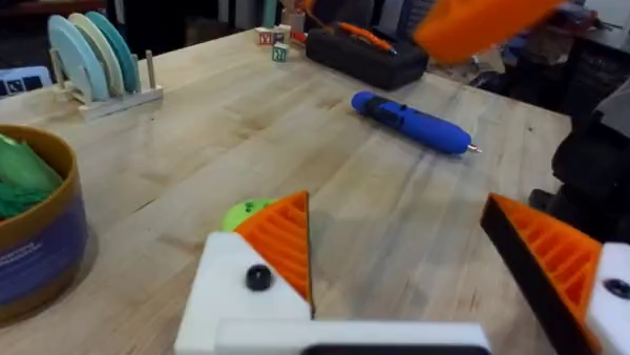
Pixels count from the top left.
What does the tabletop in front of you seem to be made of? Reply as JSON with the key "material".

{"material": "wood"}

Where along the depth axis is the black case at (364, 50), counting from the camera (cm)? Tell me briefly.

81.4cm or so.

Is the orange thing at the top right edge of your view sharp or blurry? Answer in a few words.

It's blurry.

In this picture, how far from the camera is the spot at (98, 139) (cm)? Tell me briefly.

The camera is 49.1cm from the spot at (98, 139).

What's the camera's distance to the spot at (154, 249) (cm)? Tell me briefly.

I'd estimate 35.8cm.

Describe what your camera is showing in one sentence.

Orange and white gripper fingers reach over a light tabletop holding a blue pen-shaped tool, a rack of pastel plates, a round container with green things inside, some lettered blocks and a black case.

